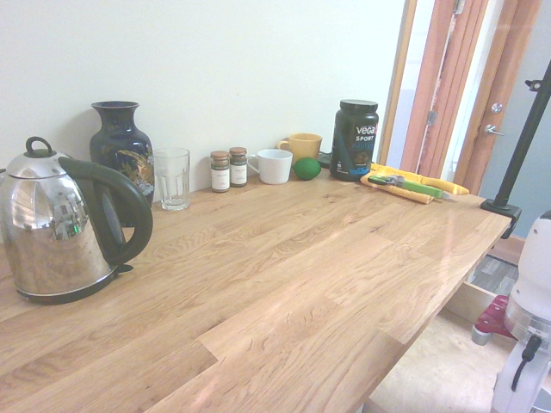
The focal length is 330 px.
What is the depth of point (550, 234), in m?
0.38
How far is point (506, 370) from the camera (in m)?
0.41
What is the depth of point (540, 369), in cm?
39.7
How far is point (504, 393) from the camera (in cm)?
40.8
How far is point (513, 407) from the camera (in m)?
0.40
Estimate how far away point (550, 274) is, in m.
0.39
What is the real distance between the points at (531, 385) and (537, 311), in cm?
8.5
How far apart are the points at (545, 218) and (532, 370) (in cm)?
18.1
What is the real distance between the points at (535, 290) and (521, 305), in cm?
3.1
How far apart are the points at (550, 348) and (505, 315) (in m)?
0.06
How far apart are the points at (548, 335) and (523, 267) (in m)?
0.09
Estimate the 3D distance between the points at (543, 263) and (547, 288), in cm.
3.0
